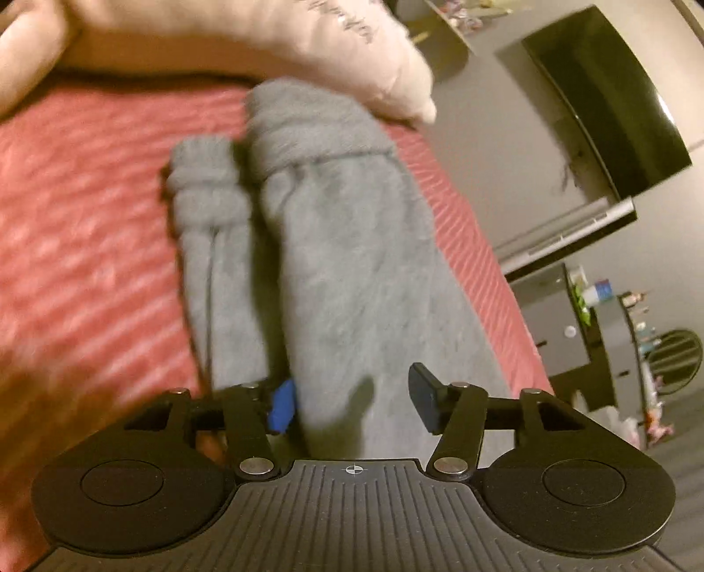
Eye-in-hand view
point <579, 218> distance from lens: 138 centimeters.
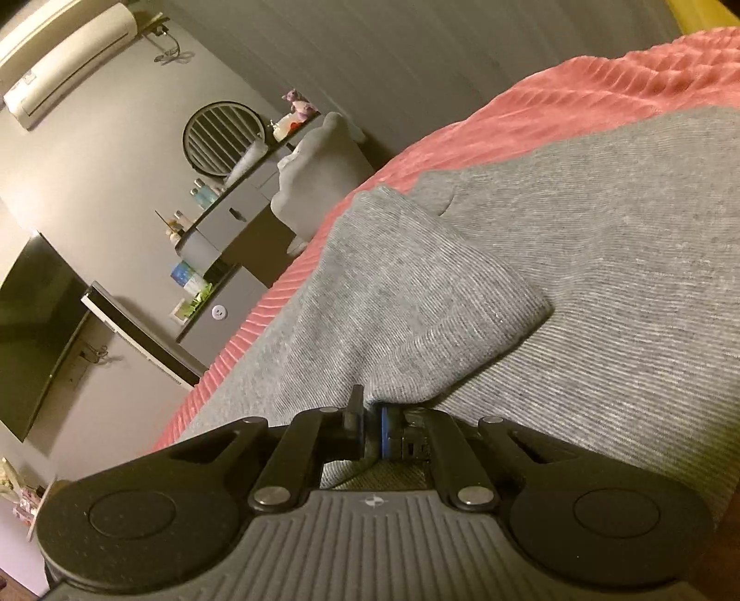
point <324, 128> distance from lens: 106 centimeters.
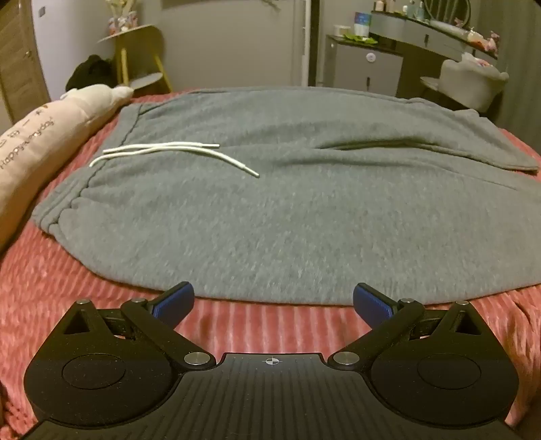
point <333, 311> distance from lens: 19 centimeters.
